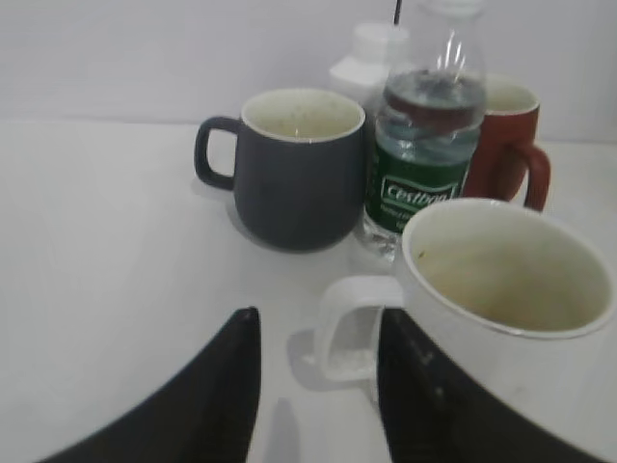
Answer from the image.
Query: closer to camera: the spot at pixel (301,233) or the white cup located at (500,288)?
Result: The white cup located at (500,288), by the look of it.
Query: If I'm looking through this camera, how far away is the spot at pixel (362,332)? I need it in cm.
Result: The spot at pixel (362,332) sits about 23.6 centimeters away.
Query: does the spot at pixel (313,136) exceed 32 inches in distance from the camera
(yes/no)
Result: No.
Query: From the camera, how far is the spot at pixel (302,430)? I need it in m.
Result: I'd estimate 0.216 meters.
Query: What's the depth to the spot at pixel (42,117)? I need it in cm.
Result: It's roughly 45.7 centimeters from the lens.
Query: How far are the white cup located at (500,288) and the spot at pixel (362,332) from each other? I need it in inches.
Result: Approximately 2.8 inches.
